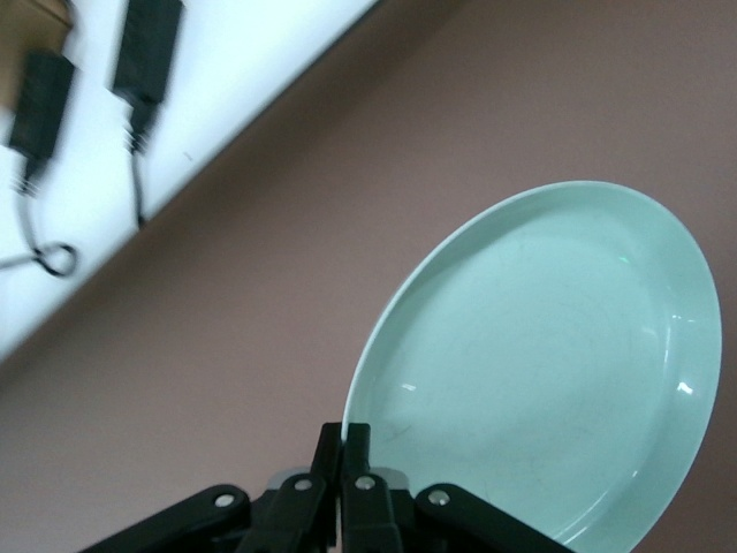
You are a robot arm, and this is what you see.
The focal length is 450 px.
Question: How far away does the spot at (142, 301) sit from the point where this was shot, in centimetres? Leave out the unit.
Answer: 41.9

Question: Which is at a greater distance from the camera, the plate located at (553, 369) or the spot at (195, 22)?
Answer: spot at (195, 22)

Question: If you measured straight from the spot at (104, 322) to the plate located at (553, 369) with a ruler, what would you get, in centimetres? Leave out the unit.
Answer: 41.7

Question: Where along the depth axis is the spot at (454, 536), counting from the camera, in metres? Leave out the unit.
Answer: 0.099

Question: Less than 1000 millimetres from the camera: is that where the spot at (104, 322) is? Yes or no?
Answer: Yes

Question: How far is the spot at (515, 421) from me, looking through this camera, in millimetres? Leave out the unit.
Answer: 186

